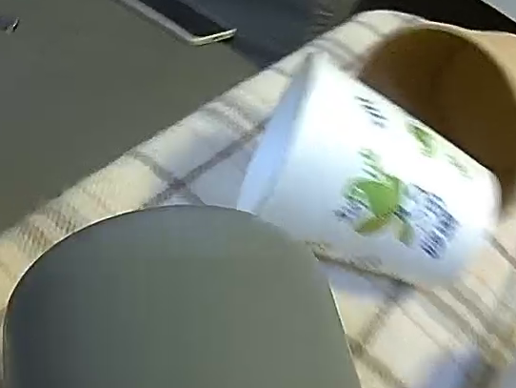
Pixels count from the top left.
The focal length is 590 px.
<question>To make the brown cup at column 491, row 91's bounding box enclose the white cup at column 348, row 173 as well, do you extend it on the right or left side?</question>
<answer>left</answer>
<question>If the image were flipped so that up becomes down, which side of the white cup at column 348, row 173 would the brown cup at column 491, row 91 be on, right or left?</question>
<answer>right</answer>
